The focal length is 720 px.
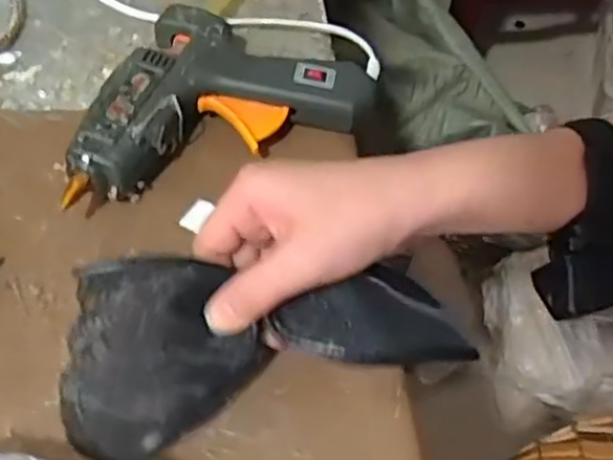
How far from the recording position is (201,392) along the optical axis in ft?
1.147

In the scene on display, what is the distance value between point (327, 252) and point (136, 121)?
163mm

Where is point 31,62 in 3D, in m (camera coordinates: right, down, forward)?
(-0.202, -0.123, 0.516)

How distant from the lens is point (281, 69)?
1.564 ft

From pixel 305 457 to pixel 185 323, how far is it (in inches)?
3.48

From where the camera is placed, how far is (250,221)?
35.0 centimetres

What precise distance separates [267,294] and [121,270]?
72mm

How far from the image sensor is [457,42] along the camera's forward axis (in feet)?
4.082

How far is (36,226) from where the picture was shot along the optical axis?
43.2 cm

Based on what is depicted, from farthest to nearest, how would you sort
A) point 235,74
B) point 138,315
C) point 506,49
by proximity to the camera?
point 506,49 > point 235,74 > point 138,315

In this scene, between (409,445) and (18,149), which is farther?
(18,149)

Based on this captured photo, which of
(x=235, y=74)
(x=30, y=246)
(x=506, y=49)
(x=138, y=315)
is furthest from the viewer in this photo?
(x=506, y=49)

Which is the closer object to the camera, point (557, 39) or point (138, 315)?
point (138, 315)

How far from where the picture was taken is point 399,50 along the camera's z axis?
1.099 meters

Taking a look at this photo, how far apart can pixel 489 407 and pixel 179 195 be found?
0.770 m

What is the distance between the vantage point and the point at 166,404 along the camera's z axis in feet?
1.129

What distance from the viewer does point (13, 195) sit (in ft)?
1.452

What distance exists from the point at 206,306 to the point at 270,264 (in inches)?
1.73

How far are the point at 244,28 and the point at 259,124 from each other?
108 millimetres

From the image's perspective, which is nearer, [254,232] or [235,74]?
[254,232]

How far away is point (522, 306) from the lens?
1.116 meters

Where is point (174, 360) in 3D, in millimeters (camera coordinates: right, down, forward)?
(-63, 61, 347)

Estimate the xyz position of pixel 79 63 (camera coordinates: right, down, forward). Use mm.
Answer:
(-167, -122, 516)
